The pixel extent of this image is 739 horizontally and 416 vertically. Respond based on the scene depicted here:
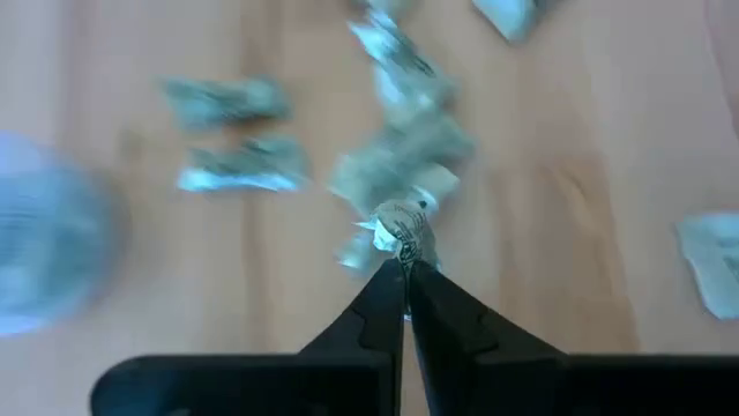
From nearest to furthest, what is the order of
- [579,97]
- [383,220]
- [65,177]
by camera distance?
[383,220] → [579,97] → [65,177]

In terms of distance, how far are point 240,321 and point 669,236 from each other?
0.167m

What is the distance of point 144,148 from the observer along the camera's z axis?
18.4cm

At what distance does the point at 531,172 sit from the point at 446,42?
6.7 centimetres

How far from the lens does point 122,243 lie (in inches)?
6.98

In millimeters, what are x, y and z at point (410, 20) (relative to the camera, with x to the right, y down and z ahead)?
(17, -84, 164)

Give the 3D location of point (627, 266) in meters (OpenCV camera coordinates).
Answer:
(0.090, 0.019, 0.131)

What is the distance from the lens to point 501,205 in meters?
0.143

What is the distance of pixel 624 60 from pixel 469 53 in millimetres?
58

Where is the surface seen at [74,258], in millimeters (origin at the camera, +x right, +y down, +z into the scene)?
(-127, 20, 158)

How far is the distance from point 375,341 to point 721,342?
130 millimetres

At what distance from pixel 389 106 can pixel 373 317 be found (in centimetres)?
10.3

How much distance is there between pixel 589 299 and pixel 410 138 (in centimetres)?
8.7

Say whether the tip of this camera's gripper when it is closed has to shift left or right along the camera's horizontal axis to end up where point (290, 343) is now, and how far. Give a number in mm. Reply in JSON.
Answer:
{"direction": "left", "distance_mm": 44}

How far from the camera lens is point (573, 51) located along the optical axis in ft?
0.483

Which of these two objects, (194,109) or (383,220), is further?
(194,109)

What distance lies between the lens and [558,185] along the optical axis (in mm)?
140

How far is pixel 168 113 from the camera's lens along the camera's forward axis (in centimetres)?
18.5

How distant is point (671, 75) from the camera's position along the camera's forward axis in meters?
0.138

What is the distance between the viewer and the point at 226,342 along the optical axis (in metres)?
0.158

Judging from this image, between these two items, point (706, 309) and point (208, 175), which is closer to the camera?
point (706, 309)

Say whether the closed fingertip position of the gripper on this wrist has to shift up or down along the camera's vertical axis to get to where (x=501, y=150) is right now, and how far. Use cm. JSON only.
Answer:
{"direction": "up", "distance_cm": 4.3}

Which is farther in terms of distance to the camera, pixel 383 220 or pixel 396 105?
pixel 396 105

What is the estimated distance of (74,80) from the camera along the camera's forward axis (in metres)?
0.202

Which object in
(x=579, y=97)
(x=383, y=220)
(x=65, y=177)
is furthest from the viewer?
(x=65, y=177)

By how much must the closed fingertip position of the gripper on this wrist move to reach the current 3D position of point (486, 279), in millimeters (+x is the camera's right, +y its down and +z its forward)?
(33, 6, 31)

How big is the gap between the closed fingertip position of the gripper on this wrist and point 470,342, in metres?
0.049
